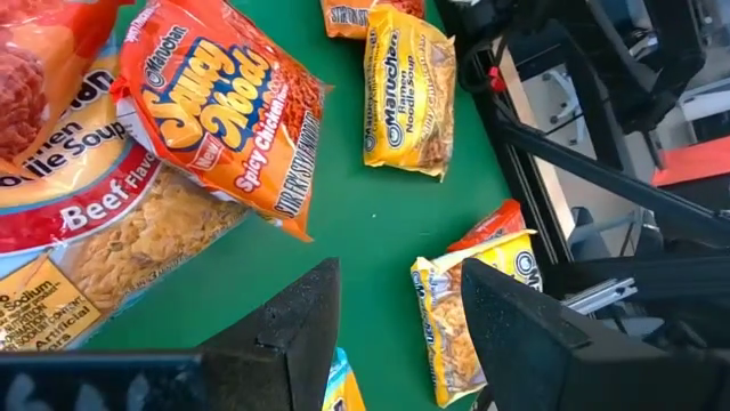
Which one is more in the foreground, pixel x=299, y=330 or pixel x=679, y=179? pixel x=299, y=330
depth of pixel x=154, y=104 roughly 165 mm
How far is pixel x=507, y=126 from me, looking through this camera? roughly 470 mm
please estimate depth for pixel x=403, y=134 roughly 322 mm
